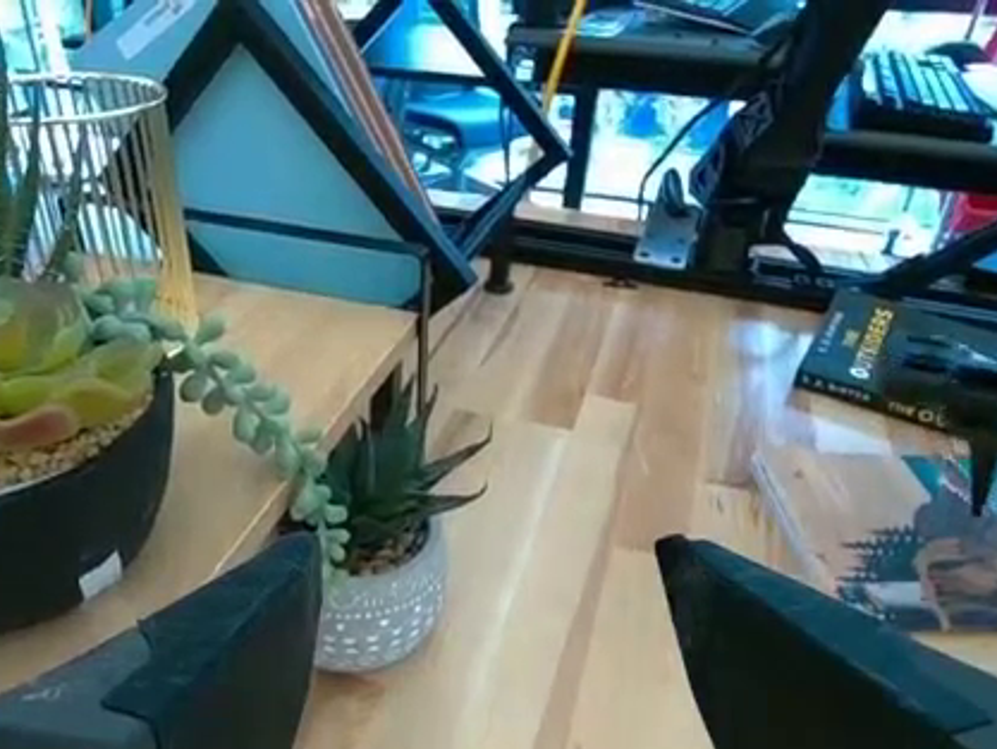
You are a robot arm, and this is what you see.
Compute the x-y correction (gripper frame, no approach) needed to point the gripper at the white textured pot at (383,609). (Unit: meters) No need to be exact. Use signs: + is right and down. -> -0.03, 0.14
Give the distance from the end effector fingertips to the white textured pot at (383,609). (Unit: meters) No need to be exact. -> 0.26
